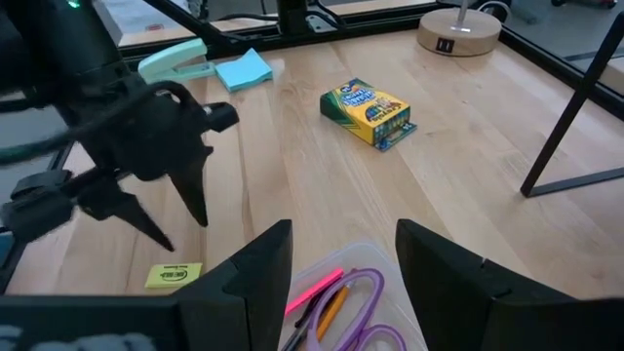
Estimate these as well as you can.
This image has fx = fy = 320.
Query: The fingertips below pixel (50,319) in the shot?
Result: No.
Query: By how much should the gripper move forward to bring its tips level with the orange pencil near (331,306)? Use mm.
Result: 107 mm ahead.
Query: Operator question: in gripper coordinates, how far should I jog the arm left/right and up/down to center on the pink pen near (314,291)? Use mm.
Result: Go 10 mm left and 124 mm down.
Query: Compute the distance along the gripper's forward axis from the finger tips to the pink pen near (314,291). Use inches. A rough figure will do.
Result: 5 in from the fingertips.
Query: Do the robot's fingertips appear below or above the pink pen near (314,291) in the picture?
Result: In the picture, the robot's fingertips are above the pink pen near (314,291).
